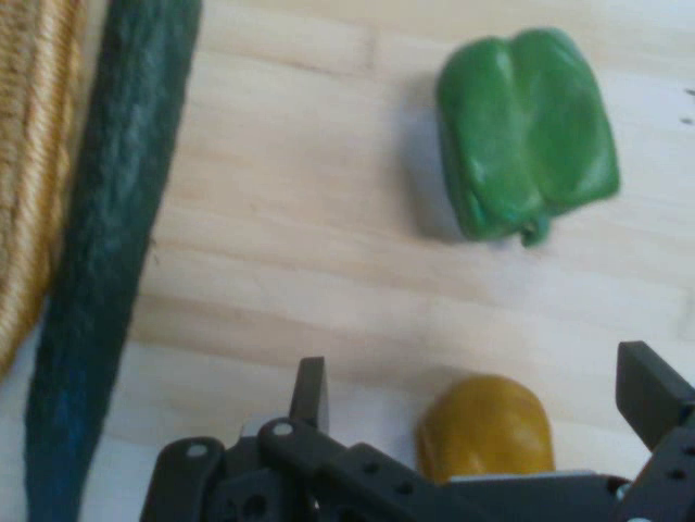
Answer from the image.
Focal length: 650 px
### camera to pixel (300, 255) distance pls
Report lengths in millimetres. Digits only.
313

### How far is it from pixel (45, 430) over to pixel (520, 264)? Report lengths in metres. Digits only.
0.226

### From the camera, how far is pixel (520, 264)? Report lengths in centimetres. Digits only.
31.3

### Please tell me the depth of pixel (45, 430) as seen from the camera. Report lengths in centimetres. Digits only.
28.7

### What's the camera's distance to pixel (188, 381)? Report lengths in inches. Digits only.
12.3

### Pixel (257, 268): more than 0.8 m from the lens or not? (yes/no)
no

